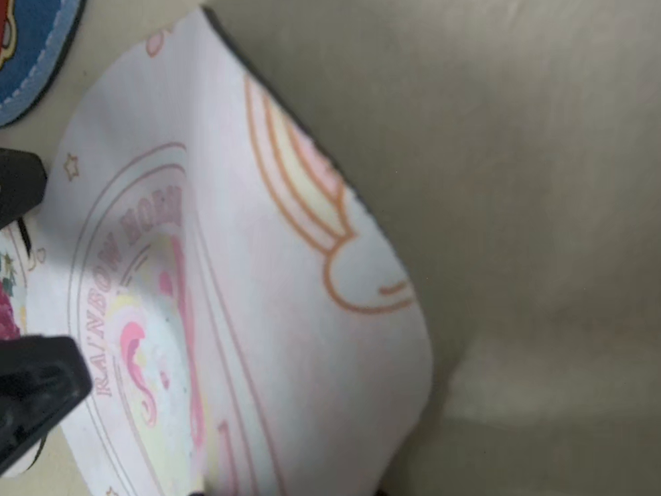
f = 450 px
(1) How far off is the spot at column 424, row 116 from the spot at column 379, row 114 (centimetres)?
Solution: 1 centimetre
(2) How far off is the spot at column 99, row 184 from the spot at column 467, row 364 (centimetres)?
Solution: 12 centimetres
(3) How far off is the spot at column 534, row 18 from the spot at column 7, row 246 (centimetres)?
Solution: 19 centimetres
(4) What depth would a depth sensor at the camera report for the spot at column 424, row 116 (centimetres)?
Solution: 9 centimetres
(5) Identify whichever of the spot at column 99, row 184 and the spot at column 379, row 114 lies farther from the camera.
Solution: the spot at column 99, row 184
